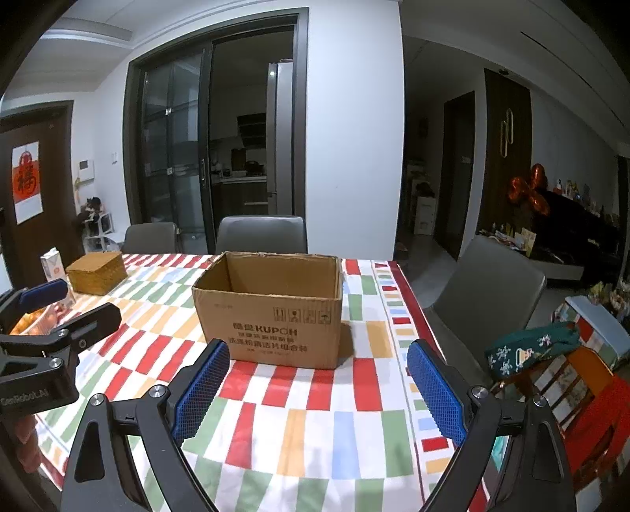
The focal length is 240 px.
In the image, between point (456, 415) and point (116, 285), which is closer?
point (456, 415)

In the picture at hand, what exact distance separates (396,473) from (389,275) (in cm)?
56.7

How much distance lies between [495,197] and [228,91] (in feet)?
12.945

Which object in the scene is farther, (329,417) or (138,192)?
(138,192)

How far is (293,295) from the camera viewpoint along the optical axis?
0.494 metres

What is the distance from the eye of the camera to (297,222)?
0.921 meters

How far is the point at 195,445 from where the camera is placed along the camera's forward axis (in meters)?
0.244

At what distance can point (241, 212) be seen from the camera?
11.722 ft

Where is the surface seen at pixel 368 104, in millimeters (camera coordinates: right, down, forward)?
(296, -990, 1178)

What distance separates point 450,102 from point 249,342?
360.8 centimetres

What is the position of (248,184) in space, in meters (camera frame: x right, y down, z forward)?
(-1.045, -1.308, 3.371)

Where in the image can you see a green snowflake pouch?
[528,349]

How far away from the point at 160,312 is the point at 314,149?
1231mm

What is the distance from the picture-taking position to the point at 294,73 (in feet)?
3.692

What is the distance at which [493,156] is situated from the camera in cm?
177.0

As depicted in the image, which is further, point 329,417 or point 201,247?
point 201,247

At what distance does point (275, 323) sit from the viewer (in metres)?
0.349

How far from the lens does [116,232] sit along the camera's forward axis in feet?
5.533
